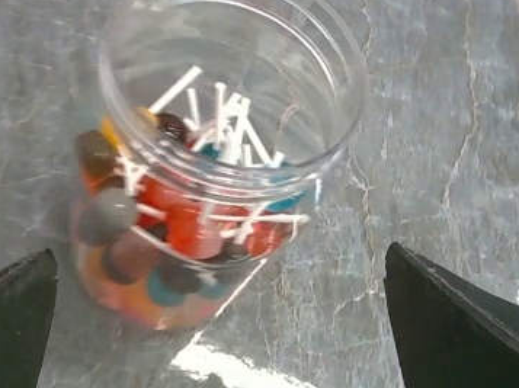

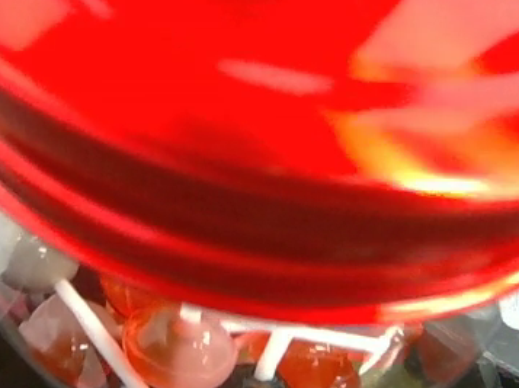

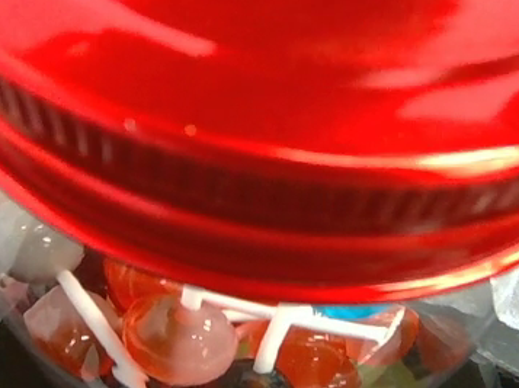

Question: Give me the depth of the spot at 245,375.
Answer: about 0.076 m

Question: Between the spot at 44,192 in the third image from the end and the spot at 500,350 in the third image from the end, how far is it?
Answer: about 0.193 m

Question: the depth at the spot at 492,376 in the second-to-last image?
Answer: about 0.076 m

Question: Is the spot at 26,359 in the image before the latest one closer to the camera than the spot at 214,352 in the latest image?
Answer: no

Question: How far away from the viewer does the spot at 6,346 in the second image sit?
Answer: about 0.091 m

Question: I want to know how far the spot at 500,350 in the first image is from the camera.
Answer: about 0.090 m

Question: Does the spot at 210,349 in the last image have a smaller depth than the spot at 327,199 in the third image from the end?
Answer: yes

